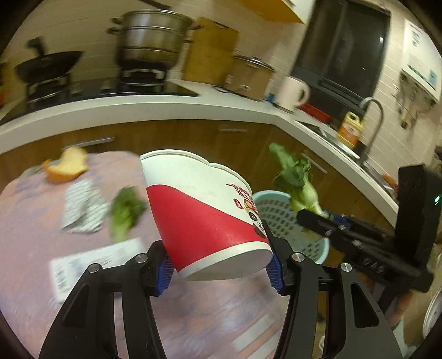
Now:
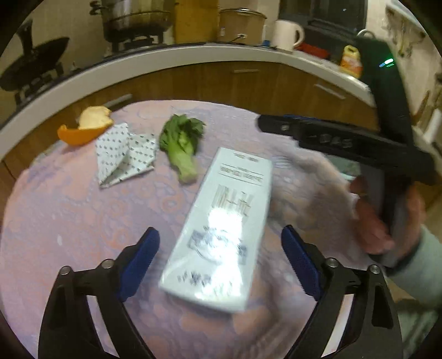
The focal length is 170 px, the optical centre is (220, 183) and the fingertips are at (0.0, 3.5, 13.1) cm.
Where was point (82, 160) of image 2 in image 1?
[55, 197]
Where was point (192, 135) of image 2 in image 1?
[133, 212]
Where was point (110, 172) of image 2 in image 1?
[70, 222]
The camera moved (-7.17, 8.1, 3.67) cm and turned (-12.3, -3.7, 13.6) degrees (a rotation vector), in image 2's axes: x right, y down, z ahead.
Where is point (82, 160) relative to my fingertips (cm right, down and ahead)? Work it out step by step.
In image 1: (55, 197)
Lens distortion: too large to triangulate
Depth by eye ≈ 18.4 cm
Right of the camera ≈ -20.1 cm
Down from the camera ≈ -3.4 cm
From the fingertips = (right, down, depth) − fingertips = (-20.1, -3.4, 18.4) − (0.0, 3.5, 13.1) = (-20.1, -6.9, 5.3) cm
If I closed now, would that point be between the fingertips? no
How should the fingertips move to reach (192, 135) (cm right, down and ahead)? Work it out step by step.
In image 1: (133, 212)
Lens distortion: too large to triangulate
Depth by eye ≈ 20.6 cm
Right of the camera ≈ -3.5 cm
Down from the camera ≈ -6.0 cm
From the fingertips = (right, down, depth) − fingertips = (-3.5, -6.0, 20.6) − (0.0, 3.5, 13.1) = (-3.5, -9.5, 7.5) cm
If I closed now, would that point be between the fingertips? no
